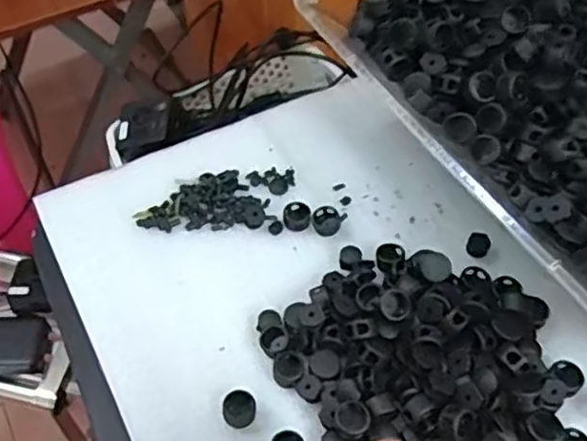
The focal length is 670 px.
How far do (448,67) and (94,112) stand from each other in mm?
914

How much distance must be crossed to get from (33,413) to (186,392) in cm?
92.7

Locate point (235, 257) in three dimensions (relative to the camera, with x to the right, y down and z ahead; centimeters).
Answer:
(-3.5, 2.2, 40.8)

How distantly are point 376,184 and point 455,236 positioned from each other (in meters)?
0.06

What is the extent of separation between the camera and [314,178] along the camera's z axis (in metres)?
0.44

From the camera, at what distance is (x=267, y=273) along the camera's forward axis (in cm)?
40.0

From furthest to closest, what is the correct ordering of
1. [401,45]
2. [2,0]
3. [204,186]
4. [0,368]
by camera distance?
[2,0], [0,368], [204,186], [401,45]

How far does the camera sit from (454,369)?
334 millimetres

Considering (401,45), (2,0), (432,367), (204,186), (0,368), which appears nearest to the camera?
(432,367)

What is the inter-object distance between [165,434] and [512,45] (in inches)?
11.07

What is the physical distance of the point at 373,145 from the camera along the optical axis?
46.3cm

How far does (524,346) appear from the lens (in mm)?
358

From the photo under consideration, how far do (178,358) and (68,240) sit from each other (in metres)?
0.11

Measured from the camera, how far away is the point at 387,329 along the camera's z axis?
357mm

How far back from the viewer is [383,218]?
42.7 cm

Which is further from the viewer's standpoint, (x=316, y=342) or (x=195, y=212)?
(x=195, y=212)

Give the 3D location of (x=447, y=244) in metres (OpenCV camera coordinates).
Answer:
(0.094, 0.015, 0.415)

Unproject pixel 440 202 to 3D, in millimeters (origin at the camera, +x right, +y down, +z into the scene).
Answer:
(94, -11, 434)

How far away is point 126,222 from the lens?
41.8cm

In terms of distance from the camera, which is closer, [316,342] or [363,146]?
[316,342]

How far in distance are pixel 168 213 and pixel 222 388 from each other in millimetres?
123

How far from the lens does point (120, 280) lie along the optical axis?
394mm

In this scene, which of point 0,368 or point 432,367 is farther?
point 0,368
